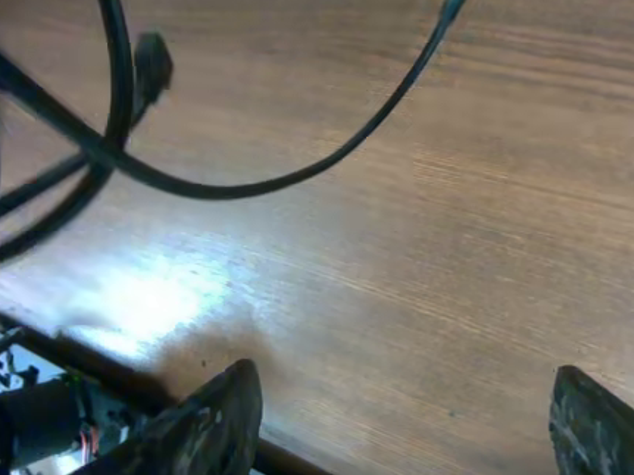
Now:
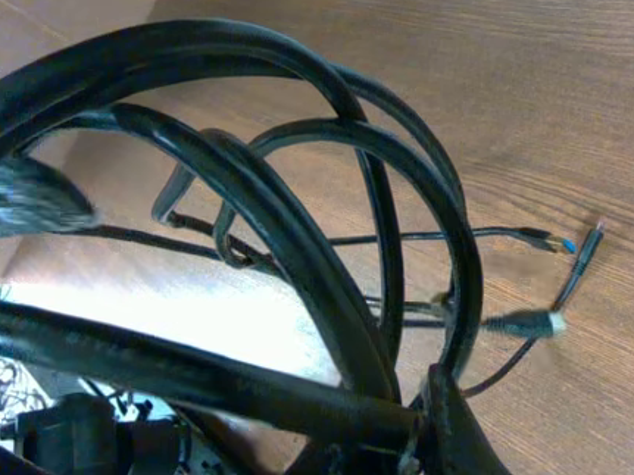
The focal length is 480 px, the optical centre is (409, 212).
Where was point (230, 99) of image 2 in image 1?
[37, 5]
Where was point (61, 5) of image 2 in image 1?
out of view
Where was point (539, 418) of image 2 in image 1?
[443, 276]
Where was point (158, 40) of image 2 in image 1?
moved
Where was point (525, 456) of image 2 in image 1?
[436, 317]
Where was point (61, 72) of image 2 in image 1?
moved
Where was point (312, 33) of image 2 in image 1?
out of view
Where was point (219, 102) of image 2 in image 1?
[25, 11]
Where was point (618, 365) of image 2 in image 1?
[514, 202]
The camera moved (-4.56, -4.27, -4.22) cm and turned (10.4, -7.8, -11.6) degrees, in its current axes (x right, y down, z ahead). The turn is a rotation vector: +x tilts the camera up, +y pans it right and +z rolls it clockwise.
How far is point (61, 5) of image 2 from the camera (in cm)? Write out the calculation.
In image 1: out of view, so can't triangulate
Depth ≈ 72.7 cm
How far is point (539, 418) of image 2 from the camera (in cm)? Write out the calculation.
In image 1: (443, 276)
Lens distortion: small
Without the rotation = (443, 276) rotated by (-10.4, 7.8, 11.6) degrees = (489, 382)
Parallax in x = 489 − 539 = -50 px
Pixels from centre = 489 − 409 = 80 px
Depth = (focal length × move right − pixels from centre × move ahead) ÷ parallax = (480 × (-4.56) − 80 × (-4.22)) ÷ (-50) = (-2188.8 − (-337.6)) ÷ (-50) = -1851.2 ÷ (-50) = 37.0 cm
